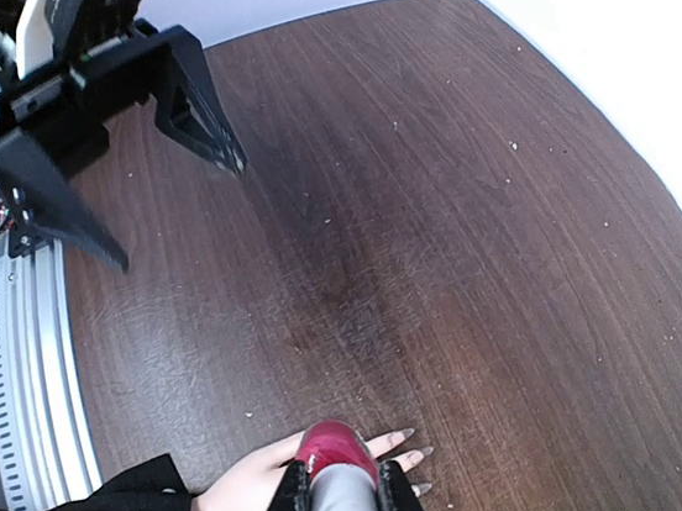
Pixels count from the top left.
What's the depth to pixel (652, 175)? 0.431 m, roughly.
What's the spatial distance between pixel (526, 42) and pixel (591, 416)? 0.535 m
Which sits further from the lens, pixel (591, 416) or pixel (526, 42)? The more distant is pixel (526, 42).
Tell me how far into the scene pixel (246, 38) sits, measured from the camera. 0.560 m.
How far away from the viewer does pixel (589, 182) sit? Roughly 0.426 m from the viewpoint.
